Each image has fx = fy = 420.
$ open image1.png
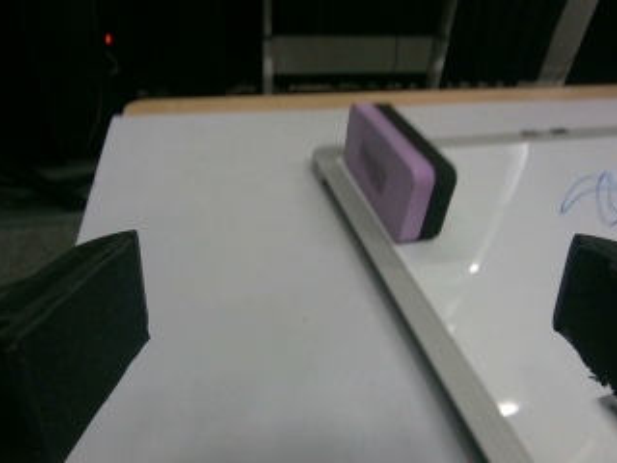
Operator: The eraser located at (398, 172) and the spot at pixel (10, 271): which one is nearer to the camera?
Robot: the eraser located at (398, 172)
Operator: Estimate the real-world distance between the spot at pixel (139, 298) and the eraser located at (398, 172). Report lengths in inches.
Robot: 7.3 inches
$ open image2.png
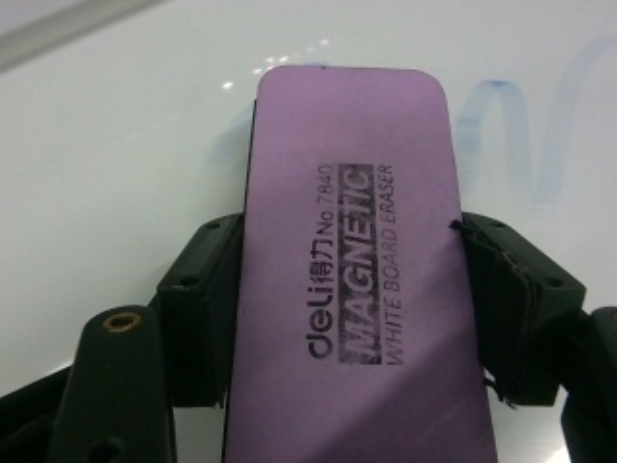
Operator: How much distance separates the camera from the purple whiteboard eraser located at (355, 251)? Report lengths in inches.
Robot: 3.3 inches
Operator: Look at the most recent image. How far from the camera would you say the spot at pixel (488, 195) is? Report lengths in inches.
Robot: 5.1 inches
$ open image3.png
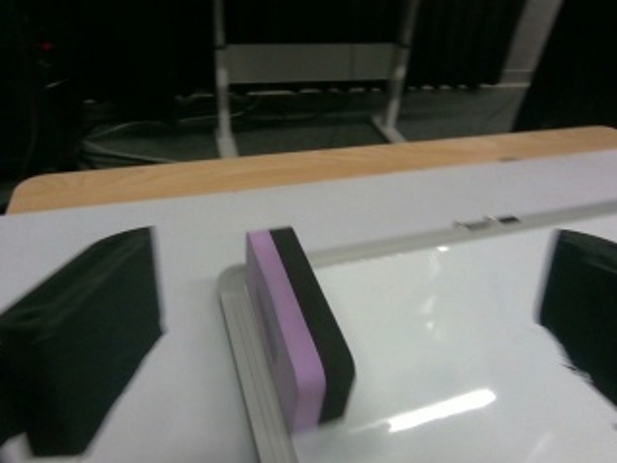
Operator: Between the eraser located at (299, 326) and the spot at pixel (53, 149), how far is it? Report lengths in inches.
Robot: 53.9 inches
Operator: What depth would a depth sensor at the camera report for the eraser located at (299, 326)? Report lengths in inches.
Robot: 7.7 inches
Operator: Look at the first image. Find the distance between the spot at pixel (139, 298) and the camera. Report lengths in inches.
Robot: 3.4 inches
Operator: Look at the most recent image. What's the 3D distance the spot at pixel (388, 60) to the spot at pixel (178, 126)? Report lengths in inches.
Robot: 37.0 inches
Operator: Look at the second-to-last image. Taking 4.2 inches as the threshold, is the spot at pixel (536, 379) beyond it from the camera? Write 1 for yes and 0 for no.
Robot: 0
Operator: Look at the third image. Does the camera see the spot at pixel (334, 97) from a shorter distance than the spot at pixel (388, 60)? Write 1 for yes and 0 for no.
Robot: 0
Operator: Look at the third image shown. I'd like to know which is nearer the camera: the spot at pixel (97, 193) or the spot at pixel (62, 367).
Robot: the spot at pixel (62, 367)
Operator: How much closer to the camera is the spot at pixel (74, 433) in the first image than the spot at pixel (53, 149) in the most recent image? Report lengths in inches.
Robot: 47.8 inches
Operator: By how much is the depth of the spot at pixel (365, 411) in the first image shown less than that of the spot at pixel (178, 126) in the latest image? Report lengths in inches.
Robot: 64.5 inches
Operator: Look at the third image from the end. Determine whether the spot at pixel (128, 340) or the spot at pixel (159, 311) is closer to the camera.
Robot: the spot at pixel (128, 340)
